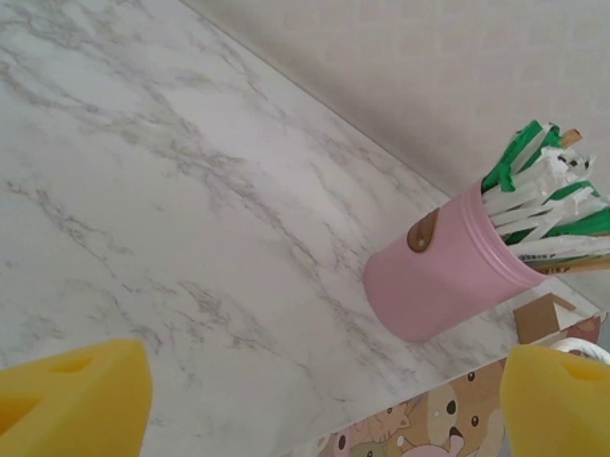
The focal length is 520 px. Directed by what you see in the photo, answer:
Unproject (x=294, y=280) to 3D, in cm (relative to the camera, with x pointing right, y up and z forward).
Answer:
(-0.9, -4.8, 47.8)

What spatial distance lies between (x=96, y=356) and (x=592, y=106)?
2.188 feet

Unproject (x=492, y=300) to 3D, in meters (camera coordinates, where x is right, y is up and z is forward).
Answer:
(0.168, -0.065, 0.460)

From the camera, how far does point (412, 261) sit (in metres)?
0.48

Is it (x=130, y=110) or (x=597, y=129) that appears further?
(x=597, y=129)

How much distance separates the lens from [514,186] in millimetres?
397

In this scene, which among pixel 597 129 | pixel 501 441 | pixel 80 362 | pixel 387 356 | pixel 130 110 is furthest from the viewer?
pixel 597 129

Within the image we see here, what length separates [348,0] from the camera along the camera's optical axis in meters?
0.58

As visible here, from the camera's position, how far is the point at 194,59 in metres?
0.55

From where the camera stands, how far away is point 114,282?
1.242 feet

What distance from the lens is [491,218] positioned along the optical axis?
42.1 cm

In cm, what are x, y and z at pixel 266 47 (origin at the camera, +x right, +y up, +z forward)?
(-4.7, 22.4, 63.4)

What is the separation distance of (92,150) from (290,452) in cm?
27.7

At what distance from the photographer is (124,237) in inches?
15.77

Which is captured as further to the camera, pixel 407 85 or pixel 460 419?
pixel 407 85

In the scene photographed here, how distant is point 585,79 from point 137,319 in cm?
54.7

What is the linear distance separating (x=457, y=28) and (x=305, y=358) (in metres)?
0.40

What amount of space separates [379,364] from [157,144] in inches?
11.28

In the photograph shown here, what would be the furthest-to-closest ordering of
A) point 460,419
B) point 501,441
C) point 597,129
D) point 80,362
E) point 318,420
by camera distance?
point 597,129, point 318,420, point 460,419, point 501,441, point 80,362

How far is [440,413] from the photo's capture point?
0.24m

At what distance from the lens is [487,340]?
23.79 inches

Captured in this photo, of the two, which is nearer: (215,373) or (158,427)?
(158,427)

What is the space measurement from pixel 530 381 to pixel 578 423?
15mm
